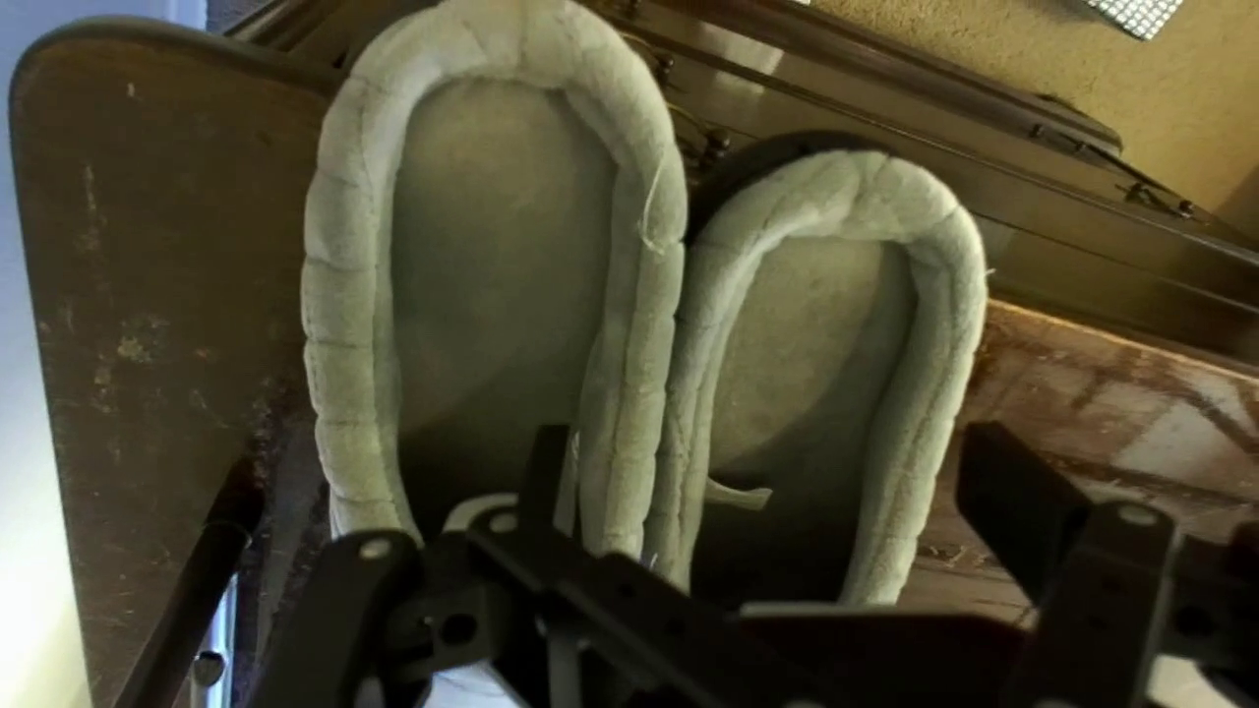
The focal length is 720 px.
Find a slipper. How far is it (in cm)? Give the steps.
Location: (496, 198)
Edges: (305, 256), (679, 284)
Apparent size = sqrt((679 - 305)^2 + (284 - 256)^2) = 375 px
Physical size: about 8.3 cm
Distance from the camera = focal length * physical size / apparent size = 720 * 8.3 / 375 = 15.9 cm
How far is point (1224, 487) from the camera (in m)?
0.310
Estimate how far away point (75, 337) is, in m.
0.207
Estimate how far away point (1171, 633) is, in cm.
11.2
